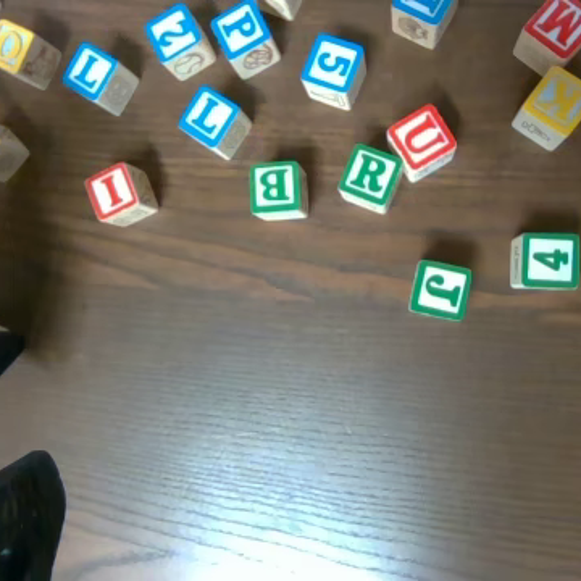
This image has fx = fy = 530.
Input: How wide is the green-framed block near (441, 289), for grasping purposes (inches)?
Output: 1.2 inches
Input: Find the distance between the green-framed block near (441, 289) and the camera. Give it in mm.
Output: The depth is 296 millimeters.
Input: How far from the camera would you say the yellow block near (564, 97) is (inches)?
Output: It's roughly 11.3 inches from the lens.
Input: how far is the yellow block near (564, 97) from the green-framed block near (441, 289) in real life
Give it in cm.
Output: Best guess: 12.5 centimeters.
